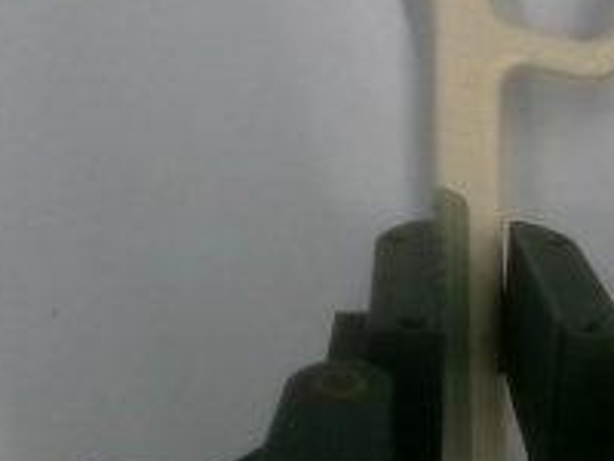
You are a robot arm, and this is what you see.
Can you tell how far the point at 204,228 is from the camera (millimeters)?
Approximately 129 mm.
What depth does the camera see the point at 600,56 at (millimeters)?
Approximately 99 mm.
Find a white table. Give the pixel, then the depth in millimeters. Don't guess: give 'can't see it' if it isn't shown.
69,93, 132 mm
